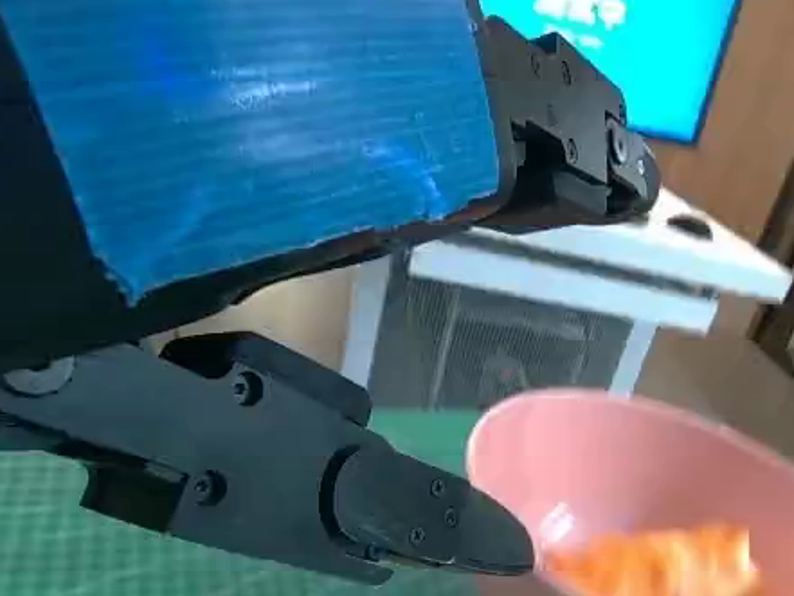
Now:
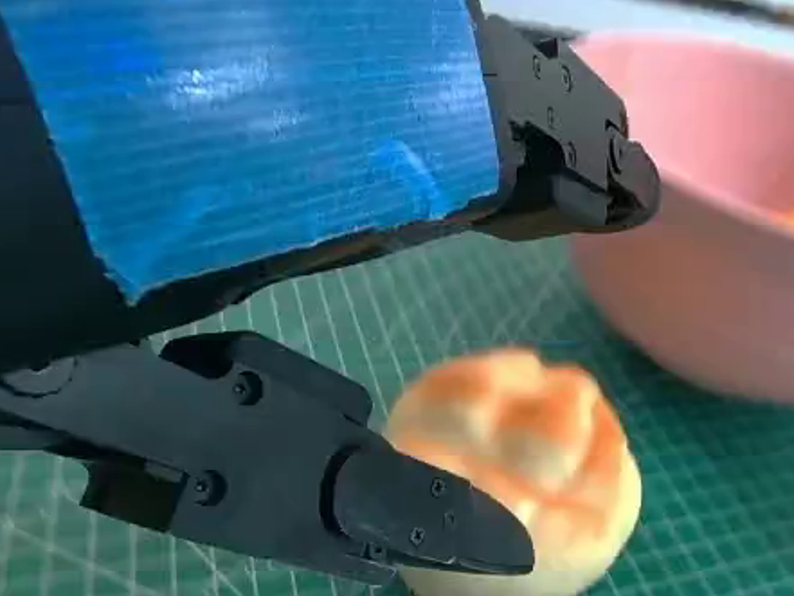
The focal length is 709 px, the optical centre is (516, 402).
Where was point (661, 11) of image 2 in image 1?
[579, 278]
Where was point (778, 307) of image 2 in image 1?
out of view
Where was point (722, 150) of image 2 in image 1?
[613, 483]
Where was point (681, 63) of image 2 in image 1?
[575, 419]
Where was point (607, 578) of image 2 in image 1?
out of view
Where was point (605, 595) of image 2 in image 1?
out of view
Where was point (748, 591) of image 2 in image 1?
out of view
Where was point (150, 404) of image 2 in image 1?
on the gripper
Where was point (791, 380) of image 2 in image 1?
out of view
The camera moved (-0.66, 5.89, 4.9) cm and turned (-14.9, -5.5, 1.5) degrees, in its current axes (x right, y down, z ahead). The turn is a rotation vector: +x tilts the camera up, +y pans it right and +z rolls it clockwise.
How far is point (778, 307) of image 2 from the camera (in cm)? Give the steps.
Same point in image 1: out of view, so can't triangulate
Depth ≈ 20.1 cm
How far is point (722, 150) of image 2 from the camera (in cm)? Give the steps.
Same point in image 1: (613, 483)
Lens distortion: small
Corrected for the turn = (613, 483) rotated by (14.9, 5.5, -1.5) degrees = (684, 294)
Disparity in y = 294 - 150 = 144 px
Pixels from centre = 294 - 402 = -108 px
Depth = (focal length × move down - pixels from centre × move ahead) / disparity = (709 × 5.89 - (-108) × 4.9) / 144 = (4176.01 - (-529.2)) / 144 = 4705.21 / 144 = 32.7 cm
